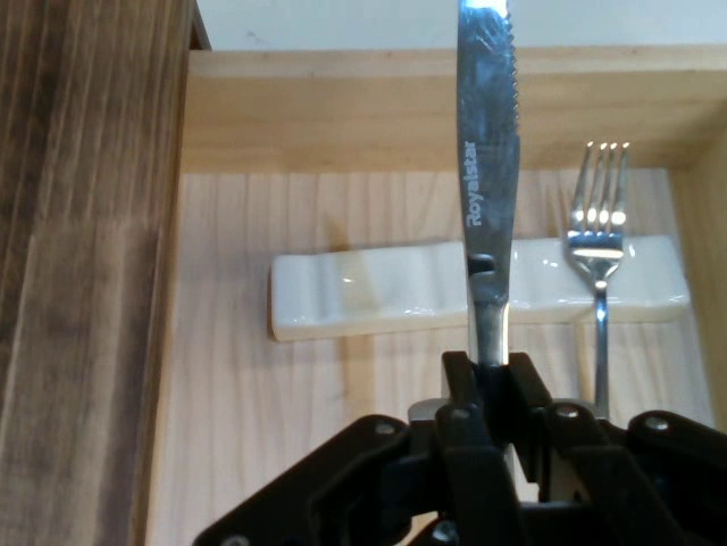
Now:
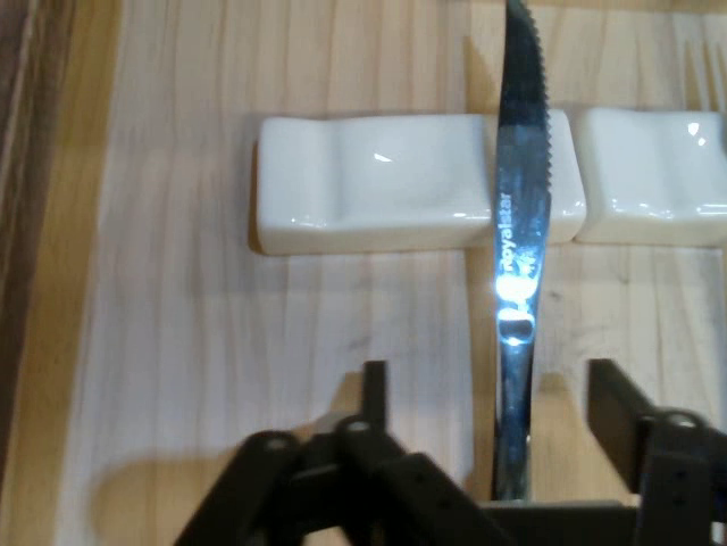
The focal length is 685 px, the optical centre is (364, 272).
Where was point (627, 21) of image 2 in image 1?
hidden
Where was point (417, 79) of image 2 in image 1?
[372, 223]
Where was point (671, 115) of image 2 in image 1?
[532, 240]
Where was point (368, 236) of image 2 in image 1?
[343, 326]
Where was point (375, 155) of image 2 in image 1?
[345, 276]
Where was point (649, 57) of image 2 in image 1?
[522, 201]
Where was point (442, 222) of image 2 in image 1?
[388, 315]
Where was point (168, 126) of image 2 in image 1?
[213, 263]
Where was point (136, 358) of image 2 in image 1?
[199, 413]
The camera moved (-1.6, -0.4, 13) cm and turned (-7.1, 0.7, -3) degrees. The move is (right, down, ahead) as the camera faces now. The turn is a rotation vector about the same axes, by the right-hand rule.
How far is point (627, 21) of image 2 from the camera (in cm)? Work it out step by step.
Same point in image 1: hidden, so can't triangulate
Depth ~ 26.1 cm
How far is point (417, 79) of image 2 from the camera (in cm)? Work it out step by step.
Same point in image 1: (372, 223)
Lens distortion: small
Corrected for the turn = (372, 223) rotated by (7.1, -0.7, 3) degrees = (369, 137)
Parallax in y = 137 - 79 = 58 px
Pixels from centre = 137 - 272 = -135 px
Depth = (focal length * move down - pixels from centre * move ahead) / parallax = (685 * (-0.4) - (-135) * 13) / 58 = (-274 - (-1755)) / 58 = 1481 / 58 = 25.5 cm
